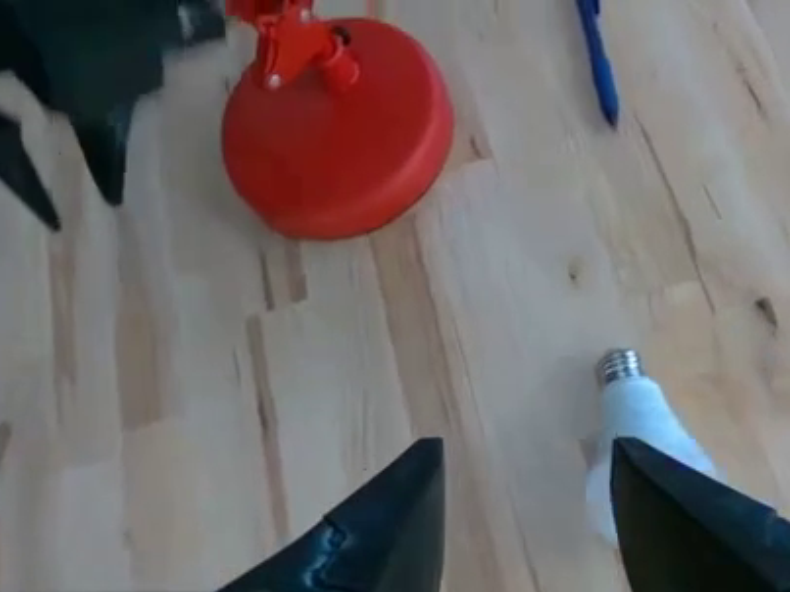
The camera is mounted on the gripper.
Q1. Does the TCP fall short of the bulb after 14 centimetres along its heading? Answer yes or no.
A1. yes

Q2. In which direction and by how much should the end effector translate sideways to align with the bulb in cm? Digits only. Count right as positive.
A2. 7.0

